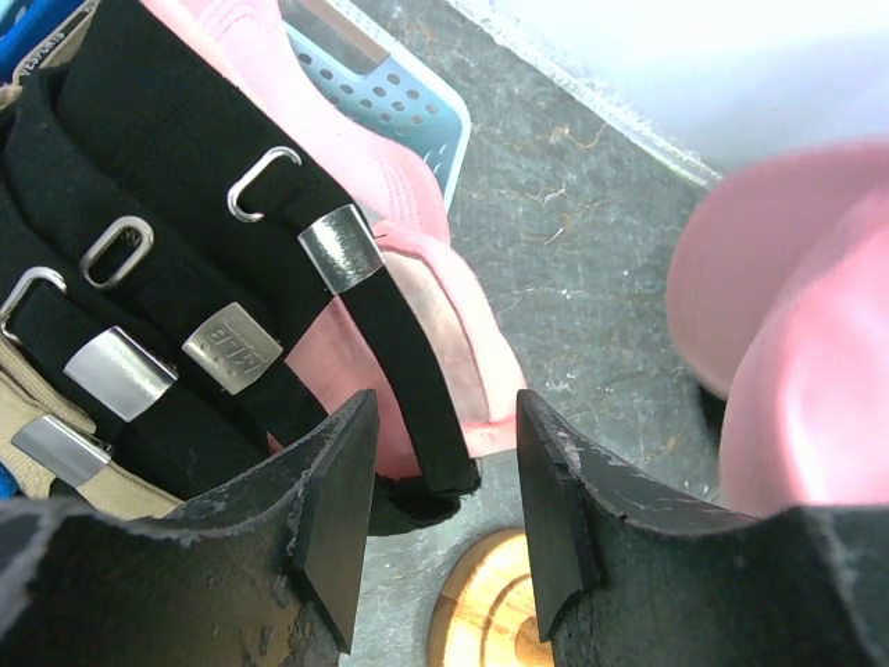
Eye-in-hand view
<question>is the gripper right of the light-blue perforated plastic basket at 399,100
(Y/N)</question>
<answer>Y</answer>
<question>Where along the depth axis is the light-blue perforated plastic basket at 399,100, counting from the camera? Measure in centimetres. Round it.</question>
<answer>34</answer>
